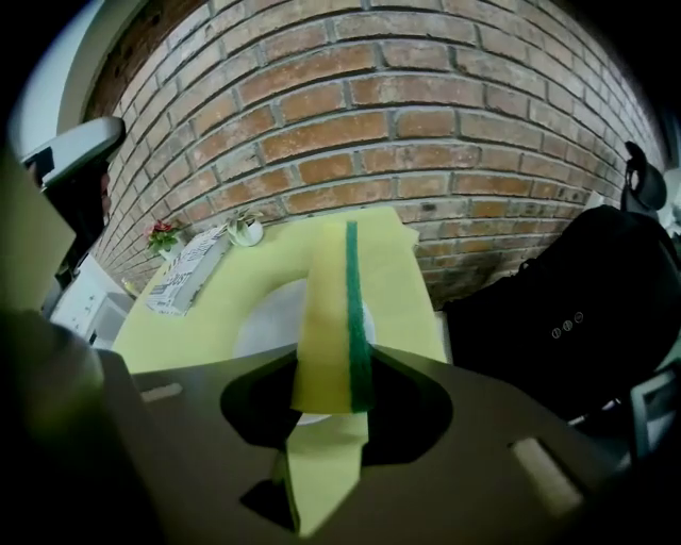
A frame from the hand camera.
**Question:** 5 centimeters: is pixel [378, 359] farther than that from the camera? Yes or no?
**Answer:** yes

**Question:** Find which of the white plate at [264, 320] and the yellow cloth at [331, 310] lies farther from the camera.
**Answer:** The more distant is the white plate.

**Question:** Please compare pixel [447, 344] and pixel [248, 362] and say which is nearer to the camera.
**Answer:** Looks like pixel [248, 362].

